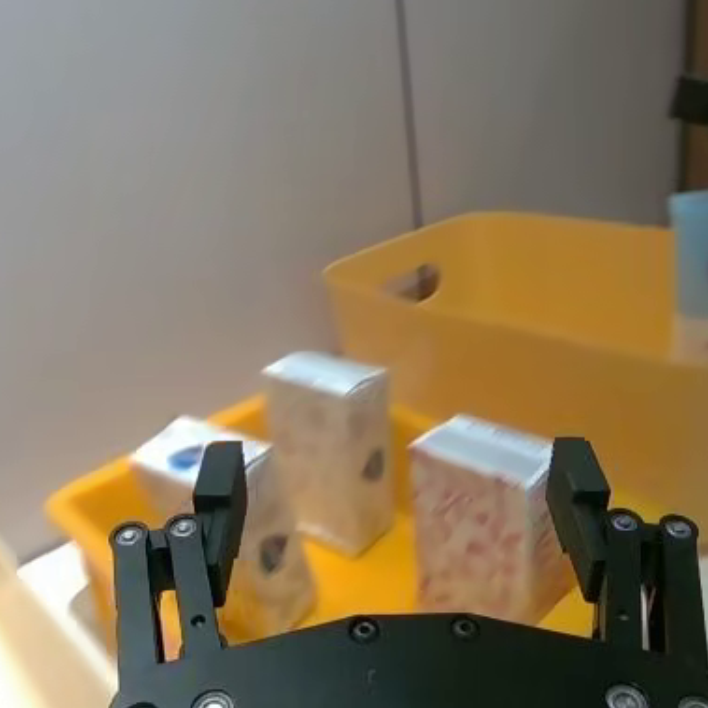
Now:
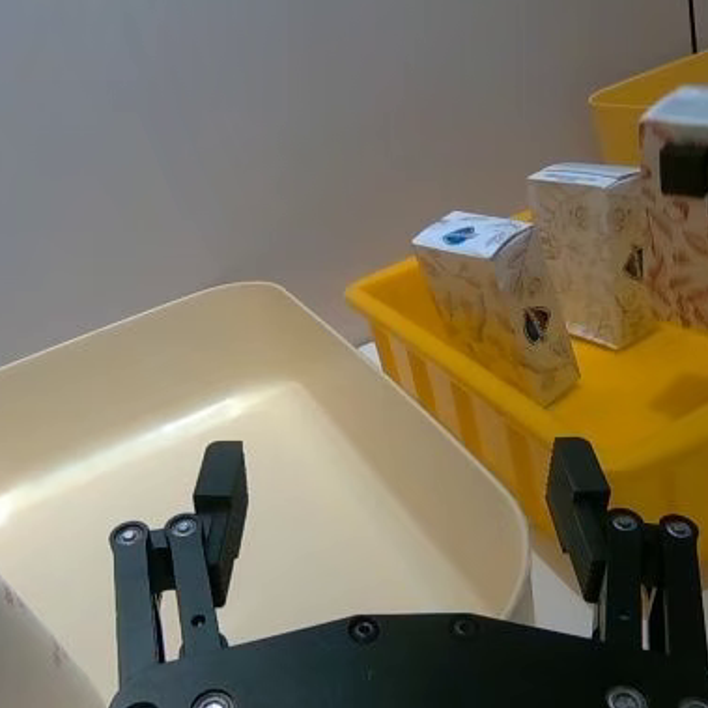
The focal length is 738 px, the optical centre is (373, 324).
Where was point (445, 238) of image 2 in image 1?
[172, 458]
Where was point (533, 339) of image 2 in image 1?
[268, 569]
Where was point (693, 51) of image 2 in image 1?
[419, 225]
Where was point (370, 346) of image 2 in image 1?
[76, 545]
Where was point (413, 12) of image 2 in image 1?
[140, 175]
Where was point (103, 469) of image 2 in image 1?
out of view
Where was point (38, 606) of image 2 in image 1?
out of view
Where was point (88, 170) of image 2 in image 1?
out of view
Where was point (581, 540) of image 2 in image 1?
on the gripper
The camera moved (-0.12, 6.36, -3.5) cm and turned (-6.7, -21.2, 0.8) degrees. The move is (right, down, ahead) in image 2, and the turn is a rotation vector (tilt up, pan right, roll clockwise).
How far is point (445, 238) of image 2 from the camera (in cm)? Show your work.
Same point in image 1: (172, 458)
Lens distortion: small
Corrected for the turn = (172, 458) rotated by (6.7, 21.2, -0.8) degrees = (452, 368)
Parallax in y = 368 - 238 = 130 px
Pixels from centre = 368 - 324 = 44 px
Depth = (focal length · move down - pixels from centre · move ahead) / parallax = (738 · 6.36 - 44 · (-3.5)) / 130 = (4693.68 - (-154)) / 130 = 4847.68 / 130 = 37.3 cm
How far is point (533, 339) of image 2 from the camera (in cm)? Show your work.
Same point in image 1: (268, 569)
Lens distortion: small
Corrected for the turn = (268, 569) rotated by (6.7, 21.2, -0.8) degrees = (547, 478)
Parallax in y = 478 - 339 = 139 px
Pixels from centre = 478 - 324 = 154 px
Depth = (focal length · move down - pixels from centre · move ahead) / parallax = (738 · 6.36 - 154 · (-3.5)) / 139 = (4693.68 - (-539)) / 139 = 5232.68 / 139 = 37.6 cm
